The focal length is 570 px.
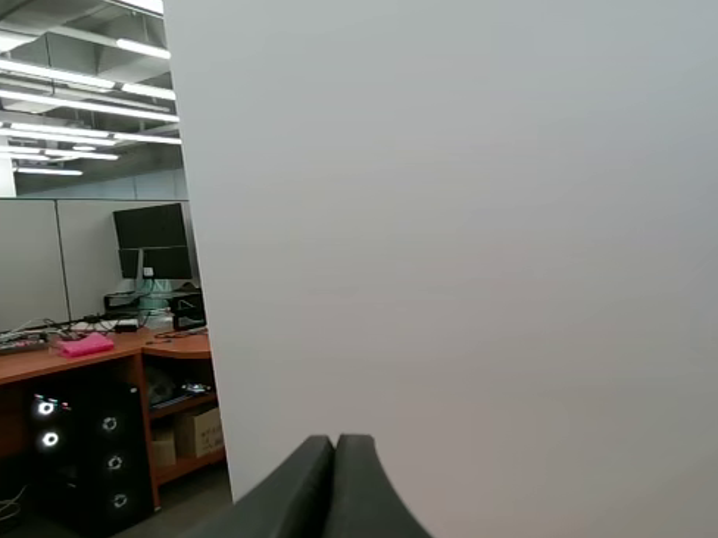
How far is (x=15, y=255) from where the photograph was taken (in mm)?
3011

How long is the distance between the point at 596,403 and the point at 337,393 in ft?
1.049

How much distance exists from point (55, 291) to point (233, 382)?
8.929 feet

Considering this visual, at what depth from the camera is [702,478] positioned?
0.449m

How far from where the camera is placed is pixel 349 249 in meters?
0.664

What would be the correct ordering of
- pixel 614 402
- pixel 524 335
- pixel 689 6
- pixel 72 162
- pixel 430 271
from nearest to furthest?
1. pixel 689 6
2. pixel 614 402
3. pixel 524 335
4. pixel 430 271
5. pixel 72 162

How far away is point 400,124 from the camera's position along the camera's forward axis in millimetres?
599

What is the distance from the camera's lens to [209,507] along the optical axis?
252.9cm

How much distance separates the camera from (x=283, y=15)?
684 mm

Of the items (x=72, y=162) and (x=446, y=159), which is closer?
(x=446, y=159)

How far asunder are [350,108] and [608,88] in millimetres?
276

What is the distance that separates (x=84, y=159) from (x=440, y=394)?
5.248m

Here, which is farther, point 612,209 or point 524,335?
point 524,335

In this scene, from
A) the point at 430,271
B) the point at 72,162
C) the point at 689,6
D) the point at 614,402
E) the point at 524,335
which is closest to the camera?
the point at 689,6

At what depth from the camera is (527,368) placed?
1.773 feet

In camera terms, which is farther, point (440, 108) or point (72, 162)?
point (72, 162)

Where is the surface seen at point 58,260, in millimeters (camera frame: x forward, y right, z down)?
(3170, -1603, -39)

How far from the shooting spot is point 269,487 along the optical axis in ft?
0.295

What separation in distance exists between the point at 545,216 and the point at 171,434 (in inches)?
101.27

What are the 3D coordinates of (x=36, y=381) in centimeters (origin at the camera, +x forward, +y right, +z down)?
(258.2, -142.0, 50.0)

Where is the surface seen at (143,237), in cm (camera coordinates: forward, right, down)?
(329.8, -119.9, -17.3)

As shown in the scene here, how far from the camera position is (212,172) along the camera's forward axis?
31.62 inches

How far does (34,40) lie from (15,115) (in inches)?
27.57
